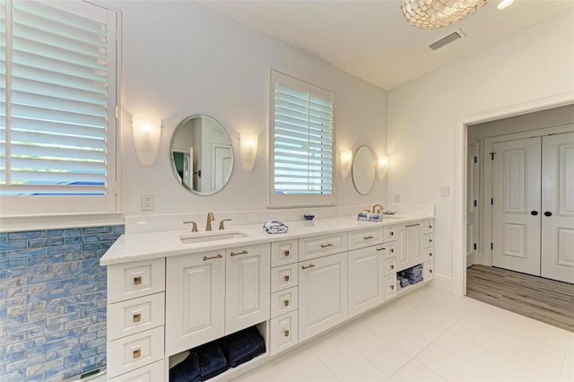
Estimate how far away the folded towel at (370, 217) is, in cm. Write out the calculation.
Endpoints: (357, 215), (382, 218)
Actual span ≈ 28.5 cm
Apparent span = √((382 - 357)² + (218 - 215)²) = 25 px
Focal length ≈ 220 px
Depth = focal length · actual span / apparent span = 220 · 28.5 / 25 = 250.8 cm
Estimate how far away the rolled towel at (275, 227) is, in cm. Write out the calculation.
Endpoints: (262, 227), (288, 227)
Actual span ≈ 20.1 cm
Apparent span = 288 - 262 = 26 px
Depth = focal length · actual span / apparent span = 220 · 20.1 / 26 = 170.1 cm
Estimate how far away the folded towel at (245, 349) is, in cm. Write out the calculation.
Endpoints: (223, 354), (263, 337)
Actual span ≈ 30.1 cm
Apparent span = √((263 - 223)² + (354 - 337)²) = 43 px
Depth = focal length · actual span / apparent span = 220 · 30.1 / 43 = 154.0 cm
